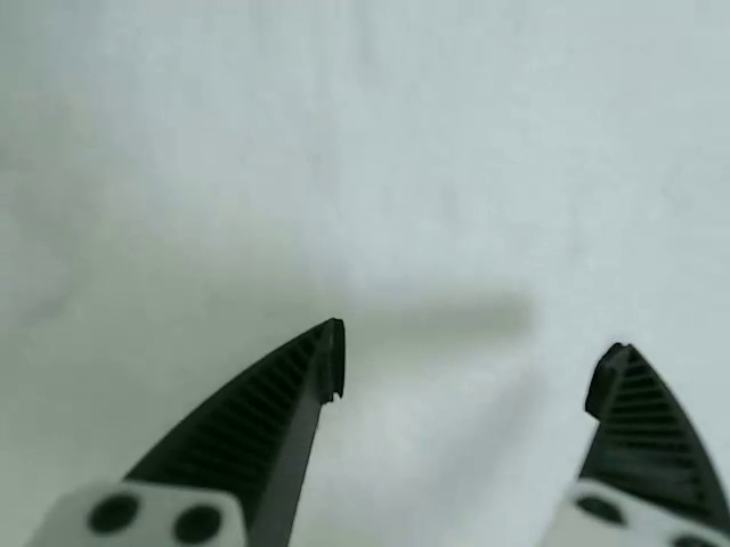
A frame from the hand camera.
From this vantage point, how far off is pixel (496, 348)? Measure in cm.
It's about 14.3 centimetres away.

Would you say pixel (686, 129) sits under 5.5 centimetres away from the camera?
no

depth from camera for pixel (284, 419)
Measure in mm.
Depth: 97 millimetres.

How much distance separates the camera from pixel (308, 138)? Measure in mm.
Looks like 134 millimetres.

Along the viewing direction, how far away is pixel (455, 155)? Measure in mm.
It's 136 millimetres away.

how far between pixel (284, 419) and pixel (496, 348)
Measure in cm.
7.0 centimetres

